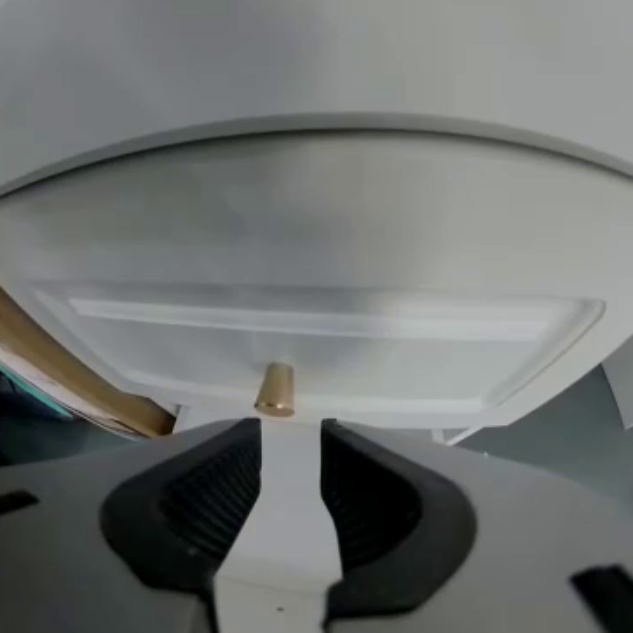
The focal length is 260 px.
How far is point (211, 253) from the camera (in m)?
0.08
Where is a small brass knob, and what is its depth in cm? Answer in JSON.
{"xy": [276, 386], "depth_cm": 13.1}
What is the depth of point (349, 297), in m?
0.09
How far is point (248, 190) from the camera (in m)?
0.06
